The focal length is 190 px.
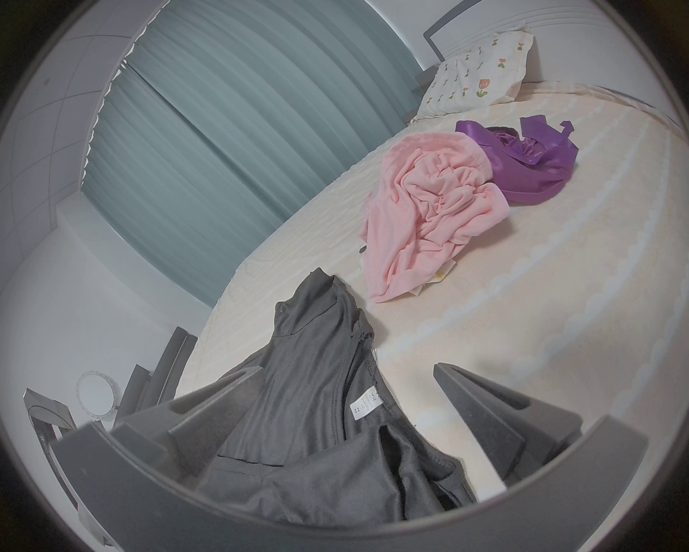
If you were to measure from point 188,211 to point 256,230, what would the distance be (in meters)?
0.717

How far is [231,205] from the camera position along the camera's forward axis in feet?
4.600

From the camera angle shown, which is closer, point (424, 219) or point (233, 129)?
point (424, 219)

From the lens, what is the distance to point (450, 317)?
168 millimetres

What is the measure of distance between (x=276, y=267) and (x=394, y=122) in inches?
52.91

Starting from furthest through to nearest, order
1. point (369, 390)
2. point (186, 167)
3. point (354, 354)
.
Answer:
point (186, 167)
point (354, 354)
point (369, 390)

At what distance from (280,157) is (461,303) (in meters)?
1.506

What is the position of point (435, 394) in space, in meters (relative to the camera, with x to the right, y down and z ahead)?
(0.078, 0.101, 0.133)

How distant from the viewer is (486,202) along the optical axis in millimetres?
156

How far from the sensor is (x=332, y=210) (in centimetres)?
64.8

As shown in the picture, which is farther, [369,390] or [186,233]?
[186,233]

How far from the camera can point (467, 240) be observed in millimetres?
176

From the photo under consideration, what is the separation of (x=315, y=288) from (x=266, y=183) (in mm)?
1375

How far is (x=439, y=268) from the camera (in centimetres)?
19.9

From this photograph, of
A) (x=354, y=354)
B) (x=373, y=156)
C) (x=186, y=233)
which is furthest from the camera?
(x=186, y=233)

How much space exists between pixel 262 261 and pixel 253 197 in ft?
2.692

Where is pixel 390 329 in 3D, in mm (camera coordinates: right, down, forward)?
(52, 61, 206)

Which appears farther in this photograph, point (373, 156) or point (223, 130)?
point (223, 130)

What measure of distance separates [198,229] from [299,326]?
6.135 feet

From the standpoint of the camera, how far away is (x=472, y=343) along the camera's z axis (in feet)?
0.458

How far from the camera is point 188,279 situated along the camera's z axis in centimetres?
184.4

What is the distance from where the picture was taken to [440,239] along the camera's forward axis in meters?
0.190

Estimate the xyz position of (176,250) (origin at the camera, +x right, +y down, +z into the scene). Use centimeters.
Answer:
(-183.9, -28.0, 158.6)
